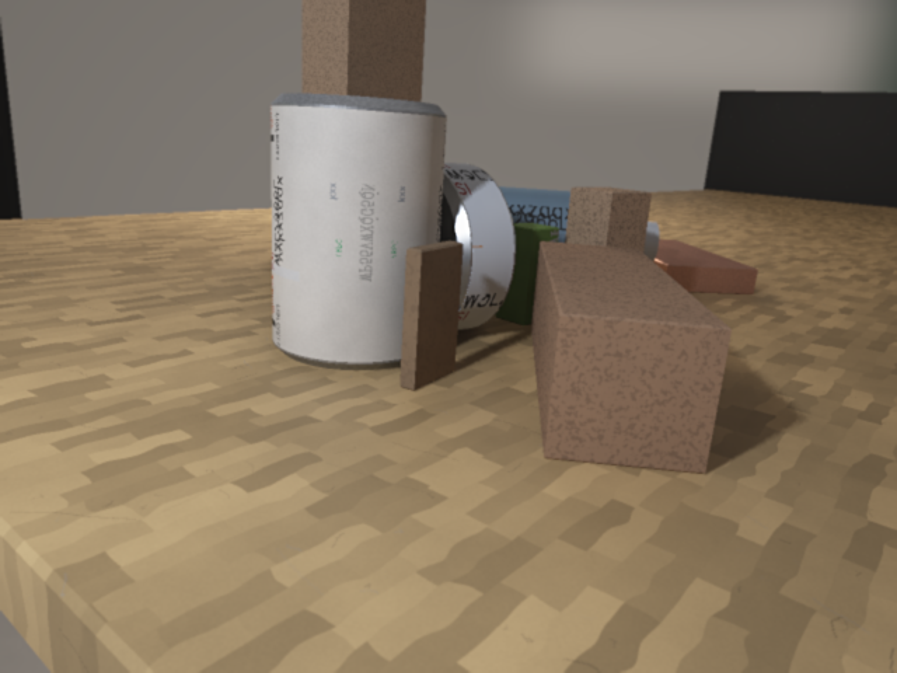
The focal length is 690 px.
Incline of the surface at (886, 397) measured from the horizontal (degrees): 0°
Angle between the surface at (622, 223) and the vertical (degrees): 0°
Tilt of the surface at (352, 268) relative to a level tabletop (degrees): 90°
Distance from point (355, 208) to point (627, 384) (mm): 126 mm
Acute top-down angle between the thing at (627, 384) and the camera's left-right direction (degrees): 85°
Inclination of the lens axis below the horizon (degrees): 16°
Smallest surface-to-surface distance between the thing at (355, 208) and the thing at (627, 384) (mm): 47 mm
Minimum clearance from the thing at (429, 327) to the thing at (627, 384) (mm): 35 mm
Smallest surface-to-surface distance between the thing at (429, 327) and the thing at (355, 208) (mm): 10 mm
